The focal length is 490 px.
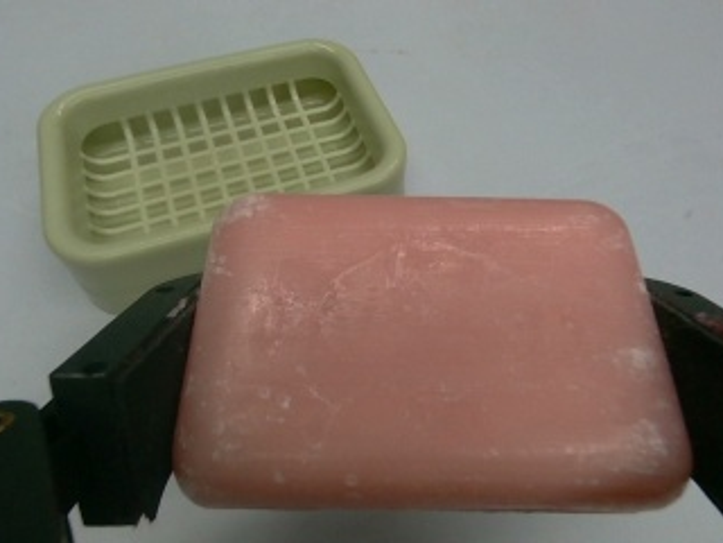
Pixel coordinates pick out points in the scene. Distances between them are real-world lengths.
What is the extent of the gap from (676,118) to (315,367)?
0.242 meters

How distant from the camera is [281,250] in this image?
71mm

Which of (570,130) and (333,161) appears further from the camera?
(570,130)

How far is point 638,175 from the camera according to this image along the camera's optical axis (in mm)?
211

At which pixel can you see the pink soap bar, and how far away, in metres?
(430,349), 0.065 metres

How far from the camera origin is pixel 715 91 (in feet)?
0.785

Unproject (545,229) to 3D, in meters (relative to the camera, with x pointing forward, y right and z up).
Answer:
(0.073, 0.028, 0.006)

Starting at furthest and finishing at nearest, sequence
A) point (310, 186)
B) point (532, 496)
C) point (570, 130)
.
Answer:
point (570, 130), point (310, 186), point (532, 496)

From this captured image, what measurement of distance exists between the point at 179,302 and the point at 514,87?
8.39 inches

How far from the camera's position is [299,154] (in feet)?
0.643

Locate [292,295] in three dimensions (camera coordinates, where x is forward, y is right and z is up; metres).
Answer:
(0.068, -0.010, -0.003)

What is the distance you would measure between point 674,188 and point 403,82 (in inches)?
5.14

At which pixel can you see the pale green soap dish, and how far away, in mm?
(215, 152), 191 mm

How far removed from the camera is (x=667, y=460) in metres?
0.061

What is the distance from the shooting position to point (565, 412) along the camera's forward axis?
62mm

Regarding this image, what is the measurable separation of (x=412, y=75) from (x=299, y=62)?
0.214ft

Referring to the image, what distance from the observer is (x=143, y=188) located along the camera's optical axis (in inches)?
7.19

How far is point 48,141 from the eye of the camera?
0.566 ft

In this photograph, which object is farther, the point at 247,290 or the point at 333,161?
the point at 333,161
